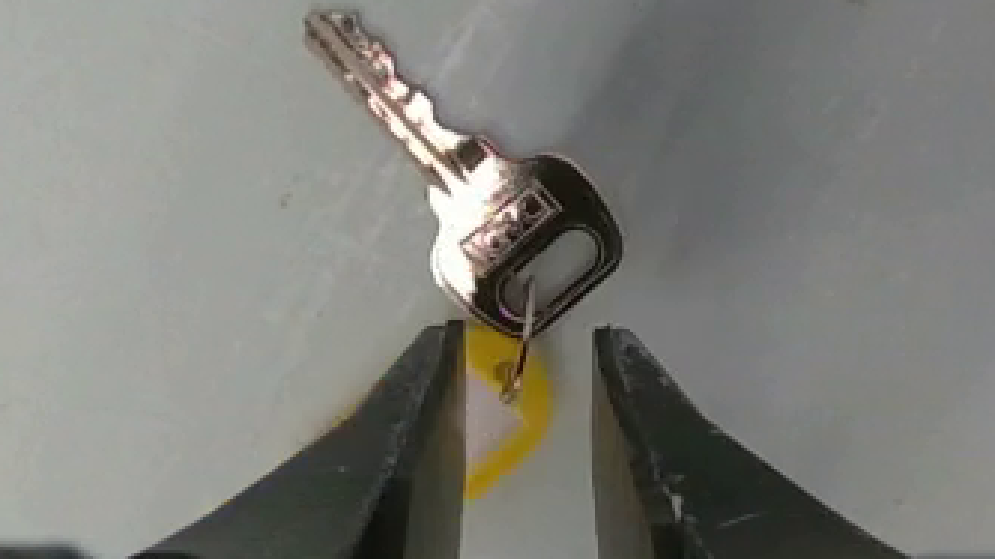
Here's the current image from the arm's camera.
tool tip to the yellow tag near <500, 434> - 2.7cm.
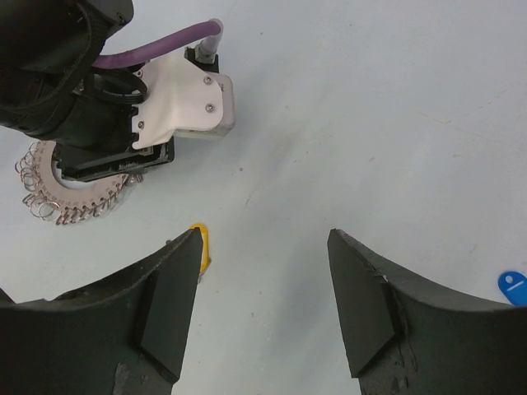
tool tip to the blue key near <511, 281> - 24.0cm.
